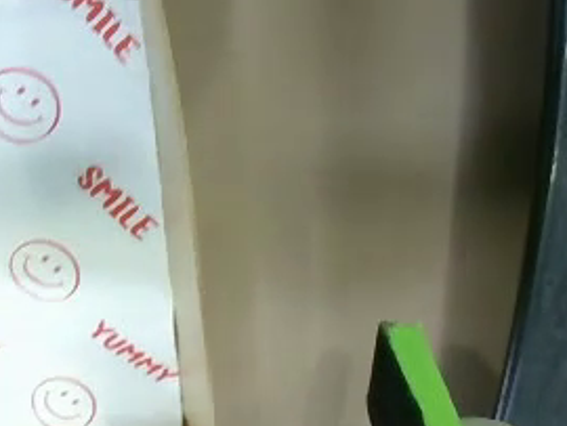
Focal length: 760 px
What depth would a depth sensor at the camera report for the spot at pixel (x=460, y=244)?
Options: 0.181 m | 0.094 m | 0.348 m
0.181 m
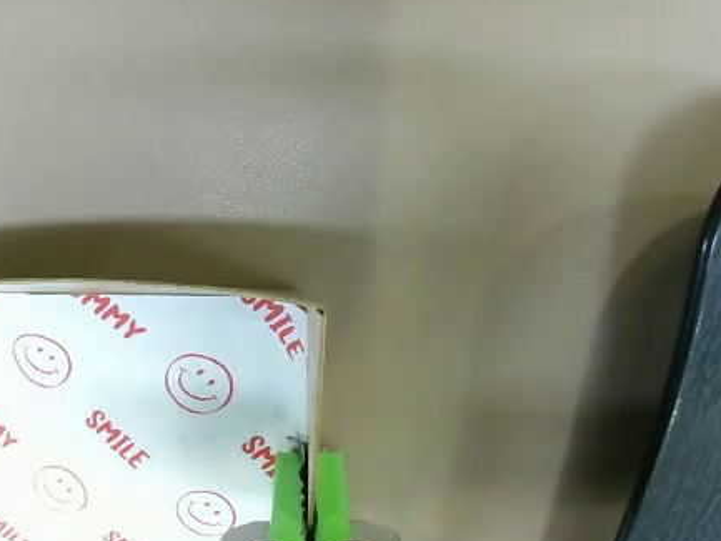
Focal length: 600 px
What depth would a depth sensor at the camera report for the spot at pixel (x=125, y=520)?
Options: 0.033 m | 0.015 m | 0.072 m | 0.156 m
0.156 m
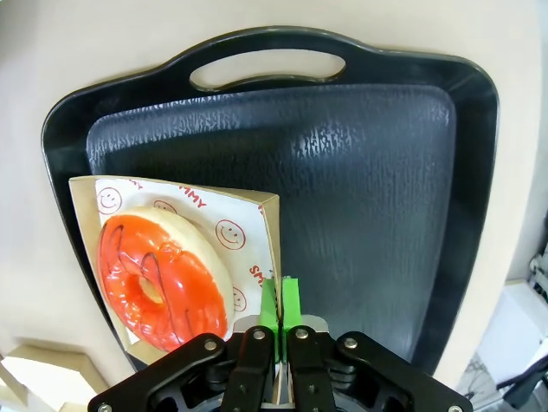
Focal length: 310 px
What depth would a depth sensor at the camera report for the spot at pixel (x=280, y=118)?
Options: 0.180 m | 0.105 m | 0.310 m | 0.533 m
0.180 m
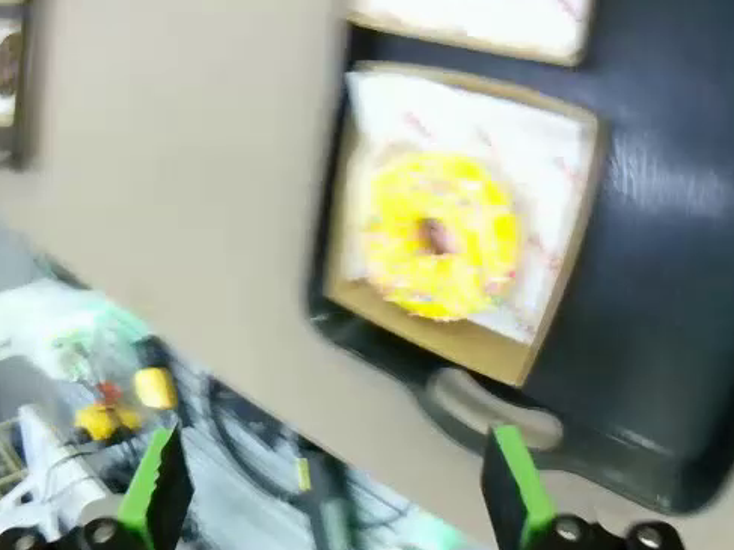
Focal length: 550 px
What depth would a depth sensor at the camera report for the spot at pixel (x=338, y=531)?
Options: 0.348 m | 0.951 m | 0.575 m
0.575 m
